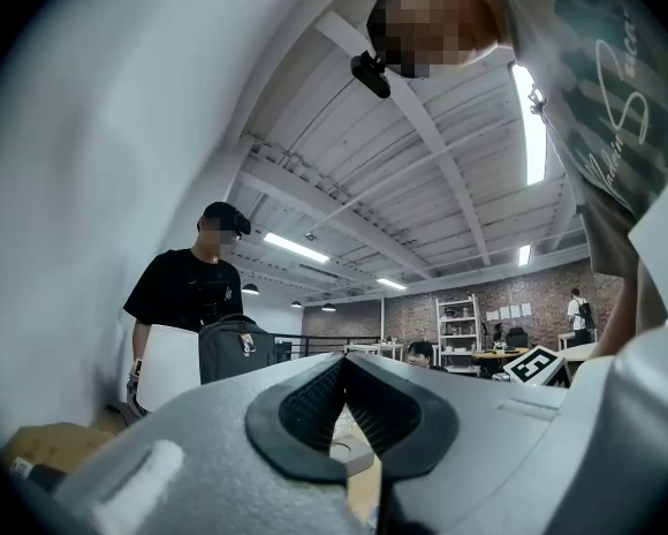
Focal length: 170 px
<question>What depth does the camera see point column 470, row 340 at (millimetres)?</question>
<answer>3507 millimetres, roughly.</answer>
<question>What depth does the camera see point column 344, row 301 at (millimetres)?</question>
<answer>5495 millimetres, roughly.</answer>
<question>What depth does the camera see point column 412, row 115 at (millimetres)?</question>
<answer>1024 millimetres, roughly.</answer>
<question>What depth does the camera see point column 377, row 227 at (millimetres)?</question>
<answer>3079 millimetres, roughly.</answer>
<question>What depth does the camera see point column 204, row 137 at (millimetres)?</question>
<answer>776 millimetres, roughly.</answer>
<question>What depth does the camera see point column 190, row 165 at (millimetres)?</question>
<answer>794 millimetres, roughly.</answer>
